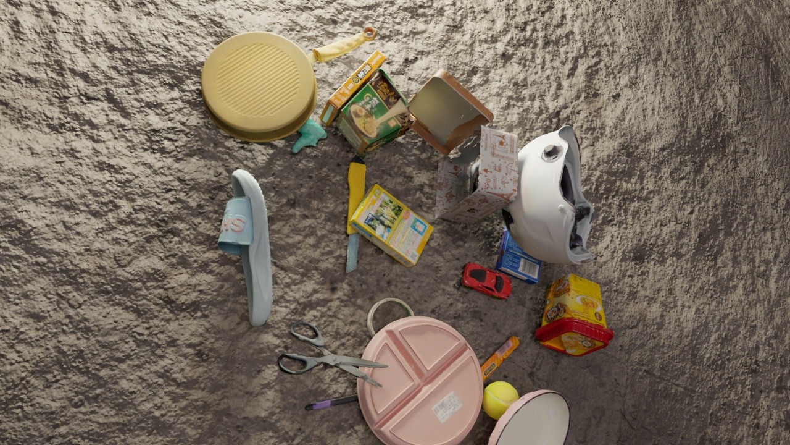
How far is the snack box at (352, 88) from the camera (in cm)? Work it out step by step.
Edges: (380, 51), (321, 122)
Physical size ≈ 17.0 cm
Size in the image = √((380 - 321)² + (122 - 51)²) = 92 px
Focal length ≈ 570 px
Distance from the camera = focal length · physical size / size in the image = 570 · 17.0 / 92 = 105.3 cm
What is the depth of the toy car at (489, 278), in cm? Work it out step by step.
Edges: (462, 271), (511, 290)
Physical size ≈ 9.9 cm
Size in the image = √((511 - 462)² + (290 - 271)²) = 53 px
Distance from the camera = focal length · physical size / size in the image = 570 · 9.9 / 53 = 106.5 cm
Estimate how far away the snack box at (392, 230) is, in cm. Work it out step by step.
Edges: (360, 202), (424, 248)
Physical size ≈ 14.0 cm
Size in the image = √((424 - 360)² + (248 - 202)²) = 79 px
Distance from the camera = focal length · physical size / size in the image = 570 · 14.0 / 79 = 101.0 cm
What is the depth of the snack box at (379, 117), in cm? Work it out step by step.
Edges: (343, 136), (400, 92)
Physical size ≈ 13.1 cm
Size in the image = √((400 - 343)² + (136 - 92)²) = 72 px
Distance from the camera = focal length · physical size / size in the image = 570 · 13.1 / 72 = 103.7 cm
